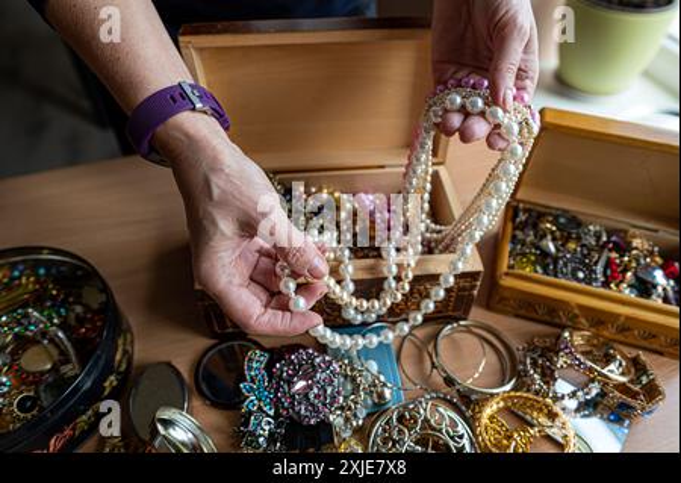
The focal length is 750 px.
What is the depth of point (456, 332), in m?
0.596
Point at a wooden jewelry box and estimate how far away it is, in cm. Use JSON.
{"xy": [332, 124], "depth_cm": 63.0}
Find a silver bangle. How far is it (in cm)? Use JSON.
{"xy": [494, 342], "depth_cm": 58.9}
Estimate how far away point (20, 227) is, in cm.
64.8
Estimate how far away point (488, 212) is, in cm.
54.9
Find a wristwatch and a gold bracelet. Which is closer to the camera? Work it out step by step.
Wristwatch: pixel (168, 111), depth ~ 48.4 cm
Gold bracelet: pixel (524, 433), depth ~ 53.5 cm
Comparison: 48.4 < 53.5
Closer: wristwatch
